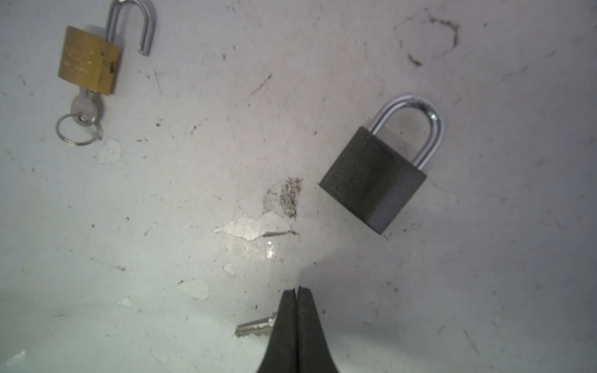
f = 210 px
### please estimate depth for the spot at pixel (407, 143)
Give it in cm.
9.0 centimetres

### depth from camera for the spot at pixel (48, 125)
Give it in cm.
12.0 centimetres

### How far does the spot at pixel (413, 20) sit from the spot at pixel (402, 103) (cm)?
3.2 centimetres

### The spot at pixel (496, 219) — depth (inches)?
3.4 inches

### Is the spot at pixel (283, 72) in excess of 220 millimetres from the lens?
nope

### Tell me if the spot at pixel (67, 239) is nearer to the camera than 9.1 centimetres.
nope

